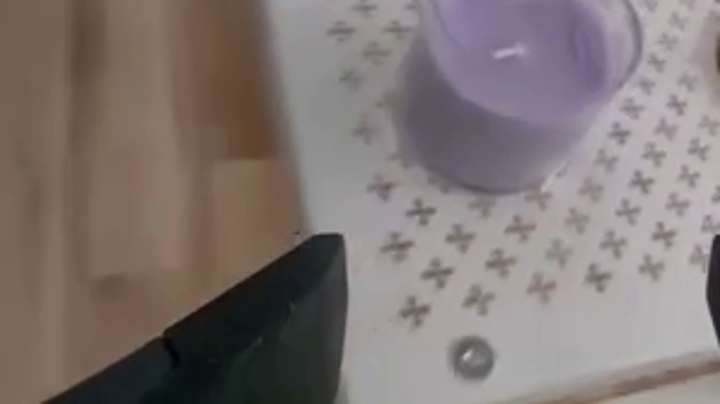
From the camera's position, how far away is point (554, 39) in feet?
0.591

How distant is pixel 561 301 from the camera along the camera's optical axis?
0.186 meters

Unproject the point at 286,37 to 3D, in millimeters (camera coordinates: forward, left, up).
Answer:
(209, 19, 44)

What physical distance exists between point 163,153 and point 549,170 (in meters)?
0.215

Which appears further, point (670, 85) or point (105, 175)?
point (105, 175)

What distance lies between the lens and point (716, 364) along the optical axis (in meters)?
0.191

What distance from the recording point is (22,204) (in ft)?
1.119

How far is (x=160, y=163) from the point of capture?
1.180ft

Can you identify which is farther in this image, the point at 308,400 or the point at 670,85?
the point at 670,85

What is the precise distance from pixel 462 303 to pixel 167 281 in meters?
0.184

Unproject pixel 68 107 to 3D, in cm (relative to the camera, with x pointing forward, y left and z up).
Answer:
(36.5, 12.7, 4.3)

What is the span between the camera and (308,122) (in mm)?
198

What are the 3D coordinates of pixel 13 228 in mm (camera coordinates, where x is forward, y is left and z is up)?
(336, 136, -9)

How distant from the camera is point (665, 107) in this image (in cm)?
22.1

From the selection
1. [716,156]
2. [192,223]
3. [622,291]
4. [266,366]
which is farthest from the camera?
[192,223]

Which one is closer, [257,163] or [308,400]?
[308,400]

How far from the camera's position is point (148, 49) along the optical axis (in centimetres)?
38.7

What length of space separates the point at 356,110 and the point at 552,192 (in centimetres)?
5.5

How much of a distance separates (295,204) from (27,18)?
25.3 centimetres

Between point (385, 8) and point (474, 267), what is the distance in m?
0.081

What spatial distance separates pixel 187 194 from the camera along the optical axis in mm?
355

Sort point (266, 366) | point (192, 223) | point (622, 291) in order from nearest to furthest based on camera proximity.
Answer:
point (266, 366), point (622, 291), point (192, 223)
